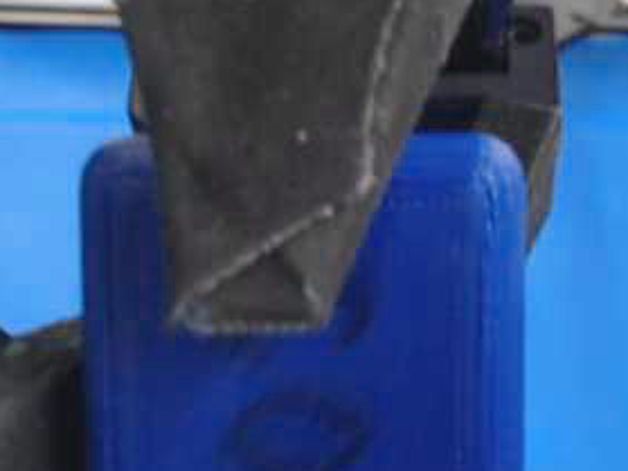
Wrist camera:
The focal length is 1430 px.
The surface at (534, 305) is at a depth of 58.0 centimetres.
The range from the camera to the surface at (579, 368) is 55.7 centimetres.
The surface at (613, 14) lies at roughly 71.8 centimetres from the camera.
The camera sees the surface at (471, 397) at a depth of 11.6 centimetres.
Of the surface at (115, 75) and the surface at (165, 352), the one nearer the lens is the surface at (165, 352).
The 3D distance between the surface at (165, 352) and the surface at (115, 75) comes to 56.5 centimetres.
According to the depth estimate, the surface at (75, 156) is 63.8 centimetres from the camera.
